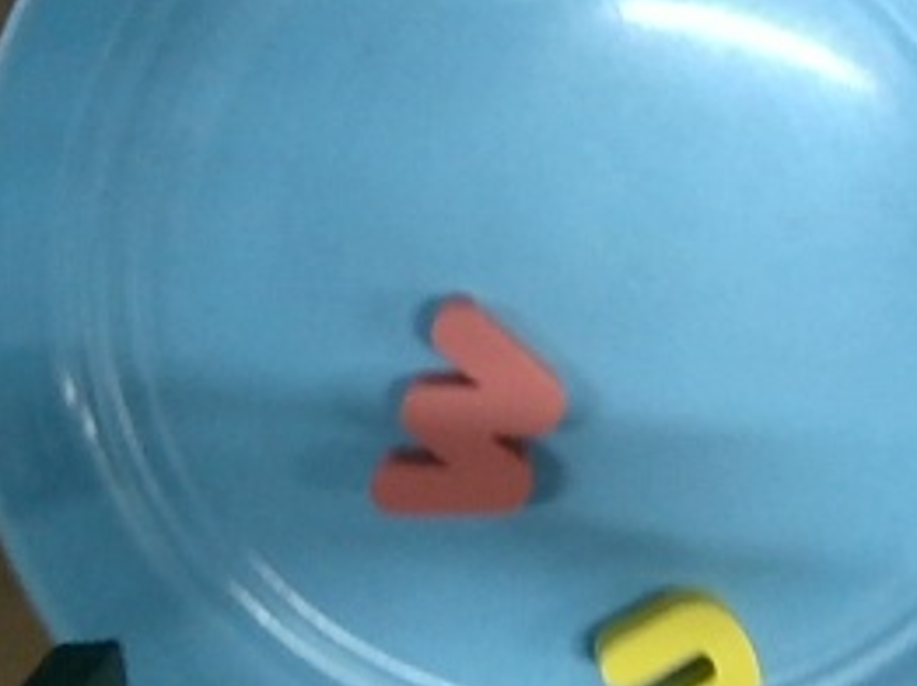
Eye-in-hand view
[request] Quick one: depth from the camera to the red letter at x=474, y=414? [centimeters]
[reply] 21.0
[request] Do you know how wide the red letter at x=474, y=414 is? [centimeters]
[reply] 2.2
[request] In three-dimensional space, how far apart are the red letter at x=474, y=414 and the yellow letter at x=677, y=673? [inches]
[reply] 2.3
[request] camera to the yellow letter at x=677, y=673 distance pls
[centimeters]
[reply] 22.4
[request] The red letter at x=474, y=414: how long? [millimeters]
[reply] 31
